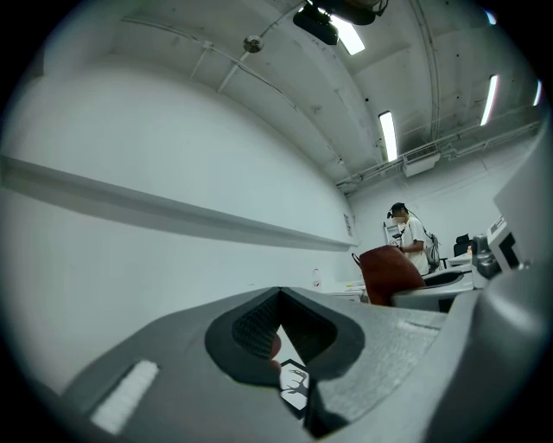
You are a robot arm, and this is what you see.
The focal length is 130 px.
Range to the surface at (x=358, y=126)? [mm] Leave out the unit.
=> 1858
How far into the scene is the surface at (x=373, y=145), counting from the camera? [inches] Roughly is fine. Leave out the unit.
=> 81
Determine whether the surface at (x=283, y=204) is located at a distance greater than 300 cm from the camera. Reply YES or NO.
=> NO.
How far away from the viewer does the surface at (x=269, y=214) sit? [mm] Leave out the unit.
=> 1128
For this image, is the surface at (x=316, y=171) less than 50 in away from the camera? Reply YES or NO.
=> NO.
